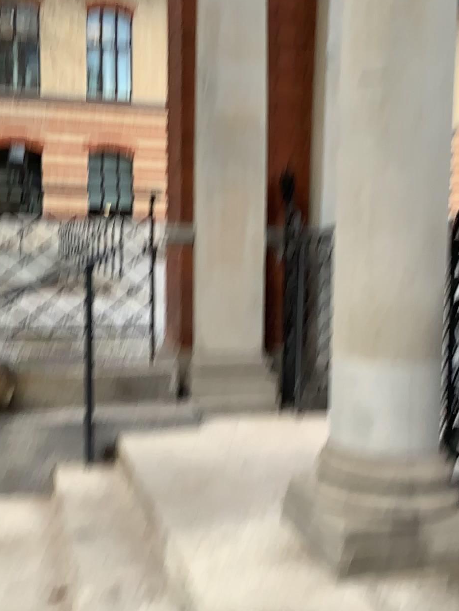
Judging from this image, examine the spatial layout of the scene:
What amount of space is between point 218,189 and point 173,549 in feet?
7.94

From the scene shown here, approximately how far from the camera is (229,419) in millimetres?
4354

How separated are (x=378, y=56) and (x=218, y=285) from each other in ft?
7.68

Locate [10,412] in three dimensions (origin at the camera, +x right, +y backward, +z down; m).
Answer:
(-1.19, -4.33, 0.58)

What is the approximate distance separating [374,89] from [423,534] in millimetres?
1440

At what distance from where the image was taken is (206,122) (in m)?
4.55

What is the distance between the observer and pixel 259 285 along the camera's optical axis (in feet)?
15.7

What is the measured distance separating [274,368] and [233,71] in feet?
5.93

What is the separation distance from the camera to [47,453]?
4217 millimetres

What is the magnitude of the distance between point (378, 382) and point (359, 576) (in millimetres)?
606

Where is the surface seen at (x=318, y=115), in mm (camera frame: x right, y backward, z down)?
(545, -4803, -1162)

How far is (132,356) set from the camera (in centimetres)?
466

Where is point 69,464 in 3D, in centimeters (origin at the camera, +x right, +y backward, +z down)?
(-83, -410, 82)

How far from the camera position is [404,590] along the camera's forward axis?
233 centimetres

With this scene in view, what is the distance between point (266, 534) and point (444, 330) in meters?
0.95

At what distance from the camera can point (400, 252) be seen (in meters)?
2.51

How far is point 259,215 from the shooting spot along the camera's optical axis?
186 inches

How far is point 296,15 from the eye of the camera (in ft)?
15.9
